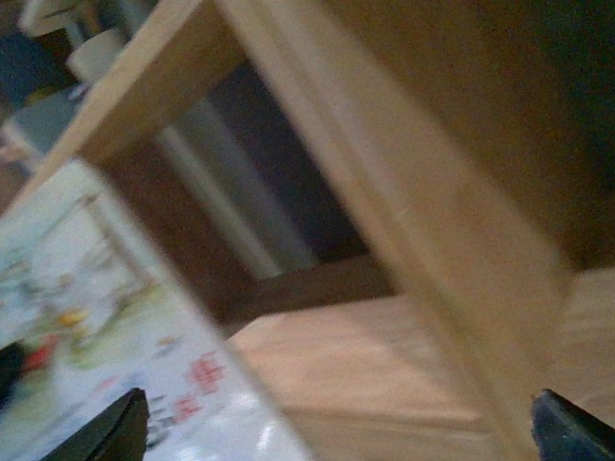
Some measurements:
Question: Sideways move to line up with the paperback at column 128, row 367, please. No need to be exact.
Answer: 9 cm to the left, roughly.

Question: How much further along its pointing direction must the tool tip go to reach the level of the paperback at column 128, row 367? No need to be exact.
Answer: Around 10 cm forward.

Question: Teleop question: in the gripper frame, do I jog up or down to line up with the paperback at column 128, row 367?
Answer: Move down.

